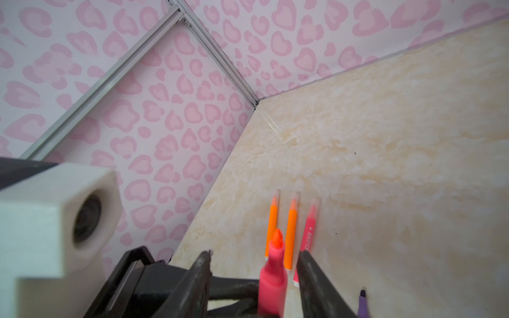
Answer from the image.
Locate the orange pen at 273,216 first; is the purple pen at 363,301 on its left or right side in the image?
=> right
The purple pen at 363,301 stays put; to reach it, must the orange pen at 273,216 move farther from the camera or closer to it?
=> closer
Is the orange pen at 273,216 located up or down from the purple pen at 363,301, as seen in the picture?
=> up
